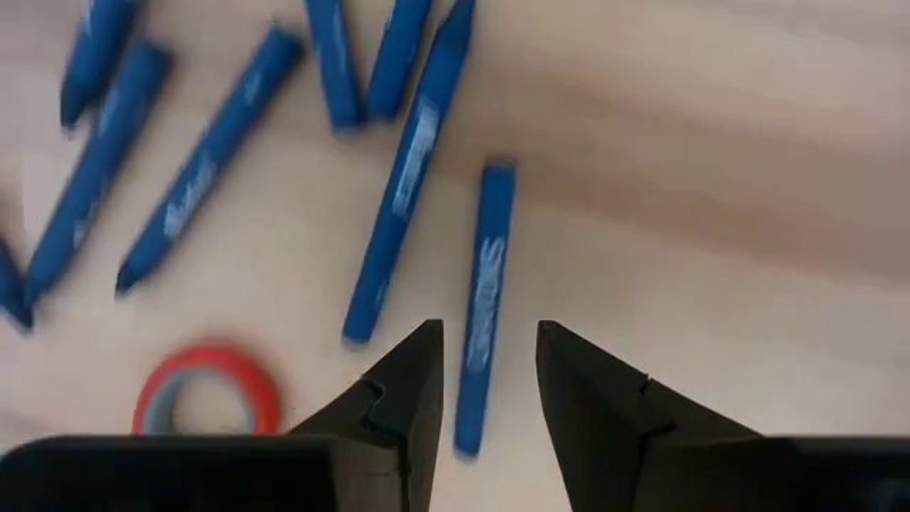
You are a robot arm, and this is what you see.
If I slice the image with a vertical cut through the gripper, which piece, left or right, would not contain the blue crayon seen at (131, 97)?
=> Right
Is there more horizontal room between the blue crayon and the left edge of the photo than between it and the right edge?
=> No
